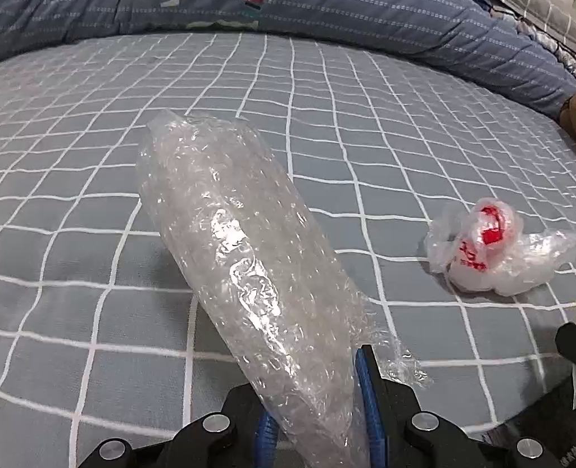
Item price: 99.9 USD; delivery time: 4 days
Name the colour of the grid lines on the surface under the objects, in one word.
White
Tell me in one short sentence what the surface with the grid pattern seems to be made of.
It seems to be made of fabric.
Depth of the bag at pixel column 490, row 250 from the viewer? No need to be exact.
17 centimeters
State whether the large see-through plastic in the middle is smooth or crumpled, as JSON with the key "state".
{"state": "crumpled"}
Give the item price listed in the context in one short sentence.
The item price is 99.9 USD.
